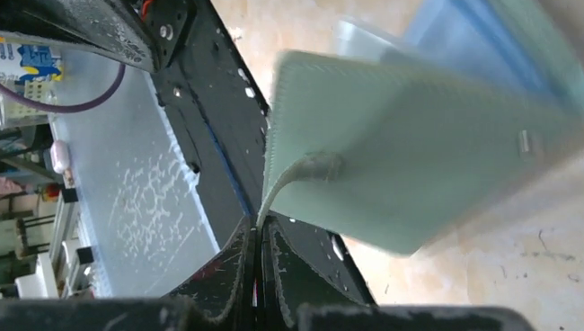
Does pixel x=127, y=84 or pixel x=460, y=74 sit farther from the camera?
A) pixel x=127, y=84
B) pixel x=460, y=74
A

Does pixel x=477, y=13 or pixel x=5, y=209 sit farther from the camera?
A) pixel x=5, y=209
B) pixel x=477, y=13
A

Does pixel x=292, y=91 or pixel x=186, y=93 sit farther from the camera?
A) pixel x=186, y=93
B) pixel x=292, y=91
A

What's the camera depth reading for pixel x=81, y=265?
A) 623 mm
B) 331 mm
A

